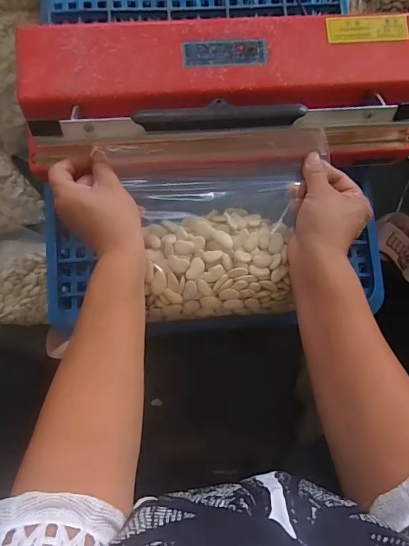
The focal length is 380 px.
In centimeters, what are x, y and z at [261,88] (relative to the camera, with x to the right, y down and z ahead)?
(5.9, -19.1, 39.6)

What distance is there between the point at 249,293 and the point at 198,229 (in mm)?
85

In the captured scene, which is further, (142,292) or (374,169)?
(374,169)

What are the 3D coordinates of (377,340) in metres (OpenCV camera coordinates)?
(0.150, 0.058, 0.330)

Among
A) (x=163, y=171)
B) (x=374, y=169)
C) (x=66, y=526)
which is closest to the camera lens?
(x=66, y=526)

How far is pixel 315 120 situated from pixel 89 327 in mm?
304

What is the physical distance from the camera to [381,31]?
0.409m

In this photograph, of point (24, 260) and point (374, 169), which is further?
point (374, 169)

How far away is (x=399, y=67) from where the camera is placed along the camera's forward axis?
409 mm

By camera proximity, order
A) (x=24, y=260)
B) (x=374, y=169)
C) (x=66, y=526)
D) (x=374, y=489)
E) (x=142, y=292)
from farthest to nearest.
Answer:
(x=374, y=169)
(x=24, y=260)
(x=142, y=292)
(x=374, y=489)
(x=66, y=526)

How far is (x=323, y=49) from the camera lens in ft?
1.340

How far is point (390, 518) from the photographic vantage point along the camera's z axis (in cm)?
27.7

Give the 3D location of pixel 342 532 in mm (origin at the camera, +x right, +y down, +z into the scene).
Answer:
(80, 149, 221)

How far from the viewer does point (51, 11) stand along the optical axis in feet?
1.597

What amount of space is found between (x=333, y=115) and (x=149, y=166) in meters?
0.201

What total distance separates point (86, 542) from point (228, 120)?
369 millimetres

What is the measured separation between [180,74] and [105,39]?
3.35 inches

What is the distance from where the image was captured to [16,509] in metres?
0.252

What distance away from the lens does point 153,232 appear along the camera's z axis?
41.2 centimetres

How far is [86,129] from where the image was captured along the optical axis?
0.380m

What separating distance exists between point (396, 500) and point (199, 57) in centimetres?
43.1

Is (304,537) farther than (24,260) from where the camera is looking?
No

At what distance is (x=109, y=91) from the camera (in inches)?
15.42
